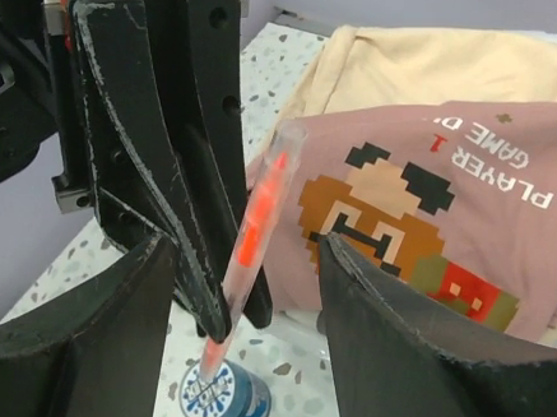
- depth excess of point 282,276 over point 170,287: 24.2 centimeters
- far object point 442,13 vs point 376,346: Point 442,13
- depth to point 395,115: 38.5 centimeters
